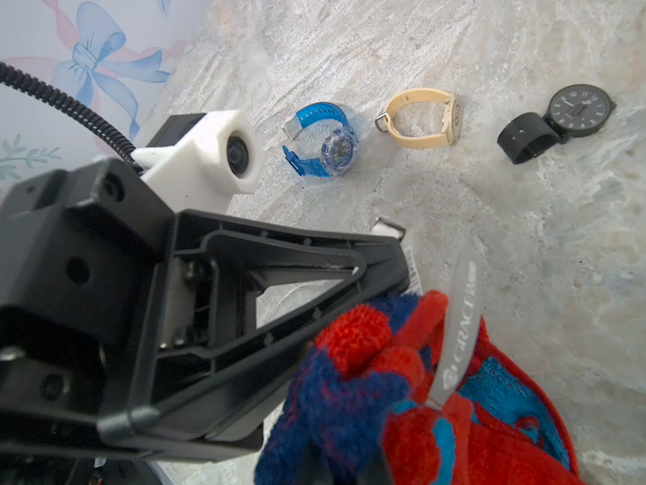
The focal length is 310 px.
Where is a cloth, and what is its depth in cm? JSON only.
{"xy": [496, 458], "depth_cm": 18.3}
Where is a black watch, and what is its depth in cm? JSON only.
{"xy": [559, 116], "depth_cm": 23.5}
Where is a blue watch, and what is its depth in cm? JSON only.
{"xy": [328, 140], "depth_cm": 27.9}
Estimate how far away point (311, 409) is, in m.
0.071
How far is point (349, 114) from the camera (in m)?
0.330
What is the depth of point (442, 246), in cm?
25.1
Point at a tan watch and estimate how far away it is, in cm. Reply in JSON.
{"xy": [429, 116], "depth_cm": 29.1}
